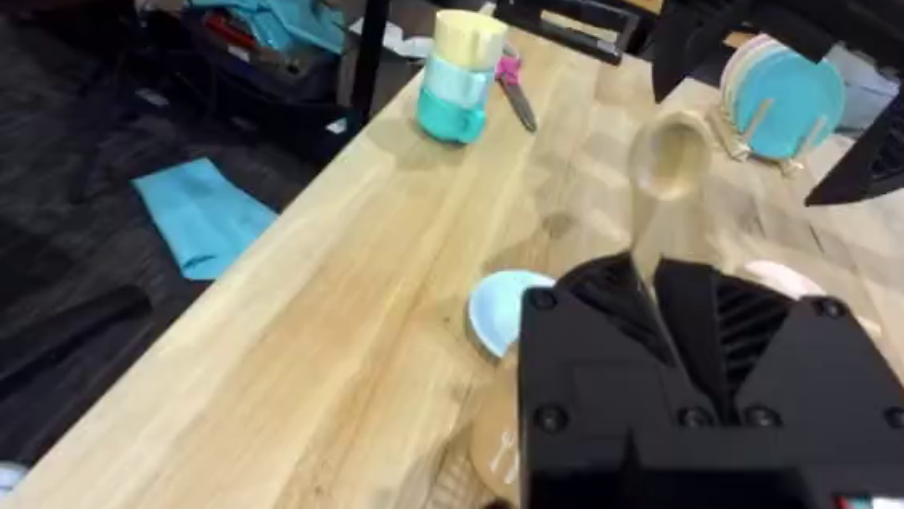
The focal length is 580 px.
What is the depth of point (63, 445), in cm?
22.8
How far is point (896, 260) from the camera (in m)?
0.57
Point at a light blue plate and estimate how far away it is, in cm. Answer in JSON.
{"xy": [805, 85], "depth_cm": 62.2}
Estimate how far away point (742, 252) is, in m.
0.50
